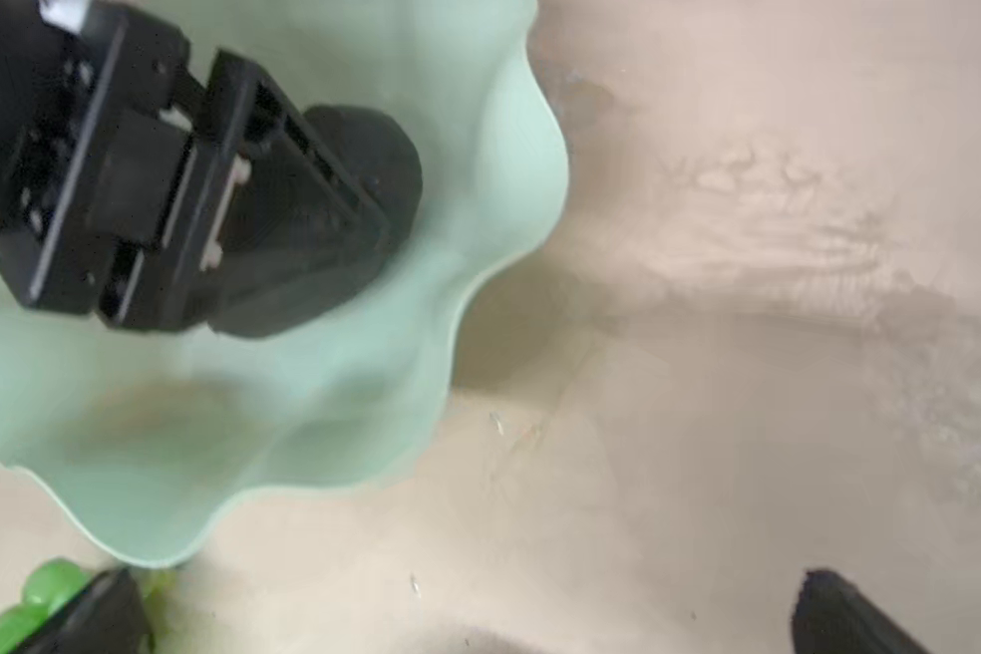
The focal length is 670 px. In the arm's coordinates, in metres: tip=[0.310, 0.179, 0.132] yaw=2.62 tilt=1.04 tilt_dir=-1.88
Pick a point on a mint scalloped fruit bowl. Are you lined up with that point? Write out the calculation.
Mint scalloped fruit bowl: at (382, 12)
Where the gripper would land if lowered straight down: (601, 639)
Offset right in the picture ≈ -0.062 m
Offset up in the picture ≈ 0.215 m
Picture right, in the arm's axes = (cos(yaw), sin(yaw)) = (cos(2.62), sin(2.62)) = (-0.867, 0.498)
Picture up, in the arm's axes = (-sin(yaw), cos(yaw)) = (-0.498, -0.867)
Move = offset right * picture right + offset up * picture up = -0.062 * (-0.867, 0.498) + 0.215 * (-0.498, -0.867) = (-0.053, -0.217) m
Goal = tip + move = (0.310, 0.179) + (-0.053, -0.217) = (0.257, -0.038) m
Distance to move = sqrt((-0.053)^2 + (-0.217)^2) = 0.223 m
Lined up (within 0.02 m)? 0.223 >= 0.02, so no
